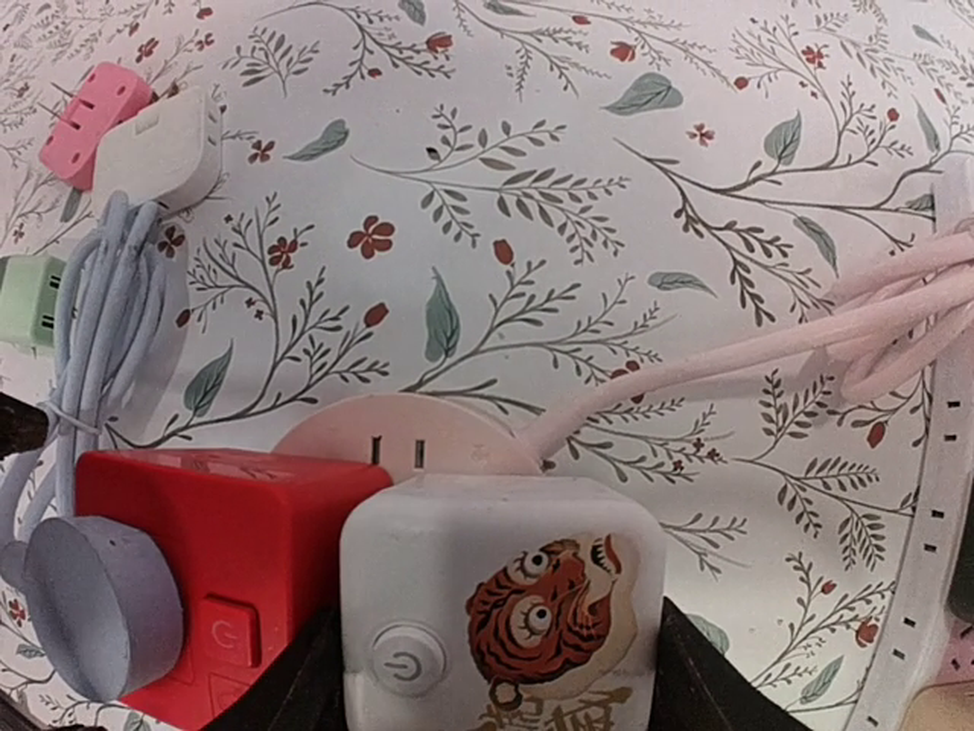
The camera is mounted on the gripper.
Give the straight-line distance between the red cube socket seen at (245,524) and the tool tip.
Close to 52 millimeters.

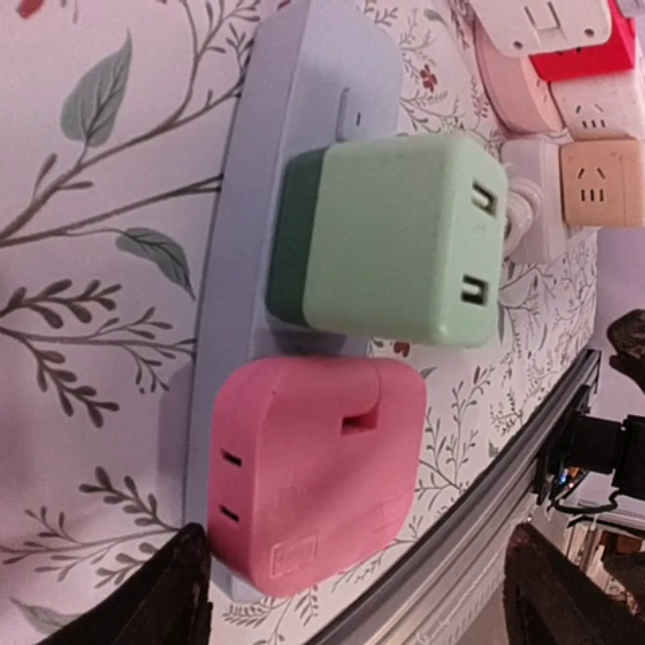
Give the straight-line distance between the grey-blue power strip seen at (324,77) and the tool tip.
Close to 117 millimeters.

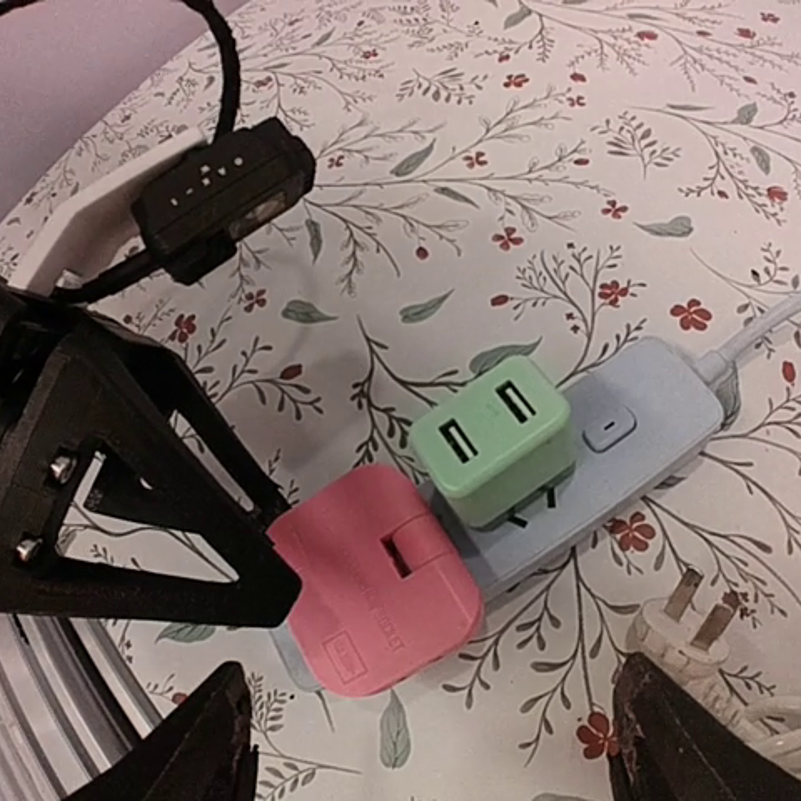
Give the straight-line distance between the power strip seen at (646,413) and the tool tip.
Close to 124 millimeters.

